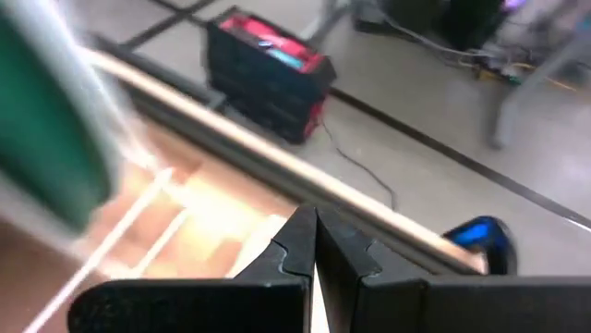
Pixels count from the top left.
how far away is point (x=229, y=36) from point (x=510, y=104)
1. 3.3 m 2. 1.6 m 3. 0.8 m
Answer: 2
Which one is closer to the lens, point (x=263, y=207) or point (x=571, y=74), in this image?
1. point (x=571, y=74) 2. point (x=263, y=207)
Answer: 2
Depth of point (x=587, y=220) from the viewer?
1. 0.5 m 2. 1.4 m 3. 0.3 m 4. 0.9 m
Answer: 2
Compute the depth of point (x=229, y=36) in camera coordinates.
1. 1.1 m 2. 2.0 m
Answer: 1
